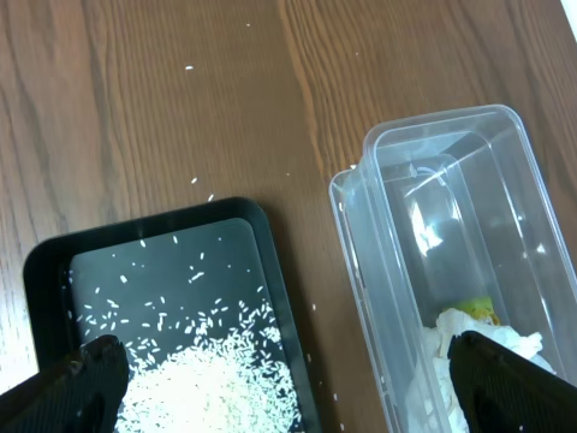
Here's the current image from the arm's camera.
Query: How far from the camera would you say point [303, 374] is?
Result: 326 millimetres.
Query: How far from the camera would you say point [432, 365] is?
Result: 254 millimetres.
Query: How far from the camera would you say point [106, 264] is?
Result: 327 millimetres.
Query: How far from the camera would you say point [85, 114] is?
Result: 349 millimetres.
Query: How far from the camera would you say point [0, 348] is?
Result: 304 millimetres.
